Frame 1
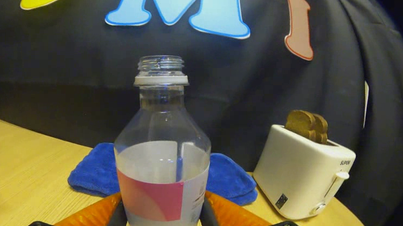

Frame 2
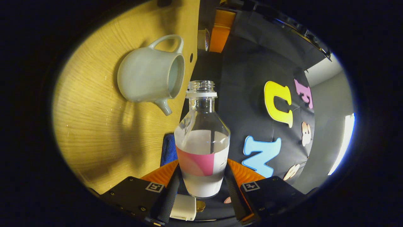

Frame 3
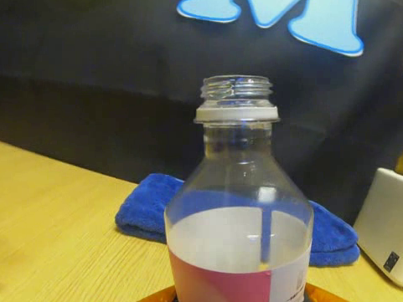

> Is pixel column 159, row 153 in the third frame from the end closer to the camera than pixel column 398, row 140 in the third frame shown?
Yes
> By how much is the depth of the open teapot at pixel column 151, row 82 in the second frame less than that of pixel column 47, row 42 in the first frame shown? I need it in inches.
8.1 in
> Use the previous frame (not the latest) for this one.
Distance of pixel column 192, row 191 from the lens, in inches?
4.0 in
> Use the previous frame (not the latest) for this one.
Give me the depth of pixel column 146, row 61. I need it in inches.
2.7 in
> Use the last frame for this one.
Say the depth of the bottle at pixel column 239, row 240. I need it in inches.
3.1 in
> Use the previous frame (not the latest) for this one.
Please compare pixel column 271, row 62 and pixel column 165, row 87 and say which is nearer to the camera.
Pixel column 165, row 87
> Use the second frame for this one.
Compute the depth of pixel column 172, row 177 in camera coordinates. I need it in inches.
3.1 in
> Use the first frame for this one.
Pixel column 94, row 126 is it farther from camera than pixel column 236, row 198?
Yes
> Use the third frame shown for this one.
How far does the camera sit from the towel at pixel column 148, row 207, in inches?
13.2 in
